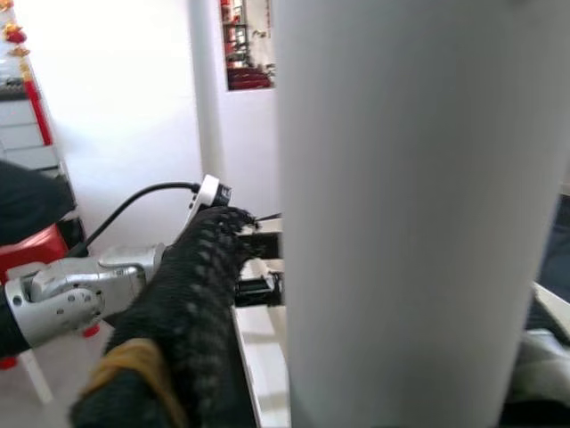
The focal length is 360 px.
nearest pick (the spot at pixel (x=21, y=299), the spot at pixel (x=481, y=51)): the spot at pixel (x=481, y=51)
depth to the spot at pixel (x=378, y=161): 0.060 m
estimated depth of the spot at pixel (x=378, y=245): 0.065 m
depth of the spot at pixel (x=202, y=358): 0.076 m
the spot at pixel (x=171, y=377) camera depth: 0.067 m
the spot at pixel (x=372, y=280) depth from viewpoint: 0.068 m
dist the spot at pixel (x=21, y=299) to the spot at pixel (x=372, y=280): 0.278 m
